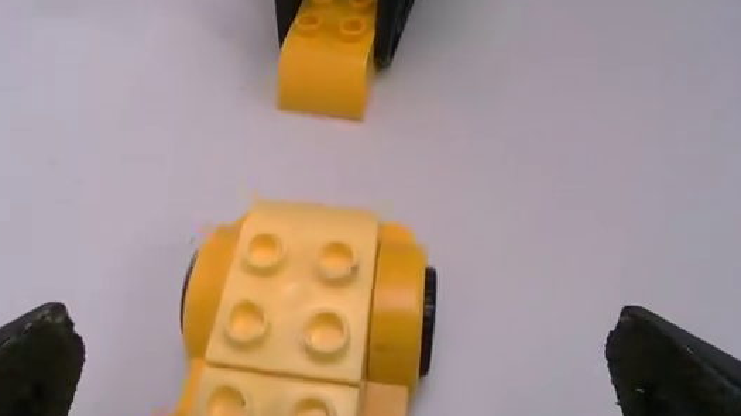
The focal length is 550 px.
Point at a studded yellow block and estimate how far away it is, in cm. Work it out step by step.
Location: (328, 47)
Endpoints: (283, 44), (371, 56)
Size in the image = √((371 - 283)² + (56 - 44)²) = 89 px
Physical size ≈ 3.2 cm
Distance = focal length × physical size / size in the image = 550 × 3.2 / 89 = 19.8 cm
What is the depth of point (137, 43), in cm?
23.5
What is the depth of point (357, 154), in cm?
19.1
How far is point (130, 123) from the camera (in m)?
0.20
